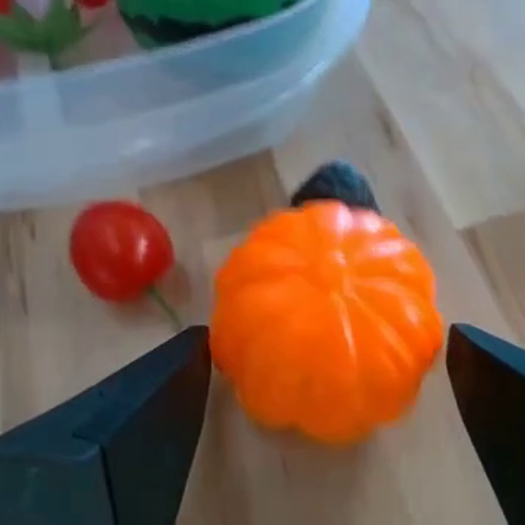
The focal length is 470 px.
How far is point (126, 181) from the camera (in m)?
0.119
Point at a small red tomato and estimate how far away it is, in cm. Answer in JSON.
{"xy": [123, 248], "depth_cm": 11.8}
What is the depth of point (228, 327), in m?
0.096
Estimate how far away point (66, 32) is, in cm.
16.0
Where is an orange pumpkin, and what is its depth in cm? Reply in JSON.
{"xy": [325, 321], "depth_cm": 9.0}
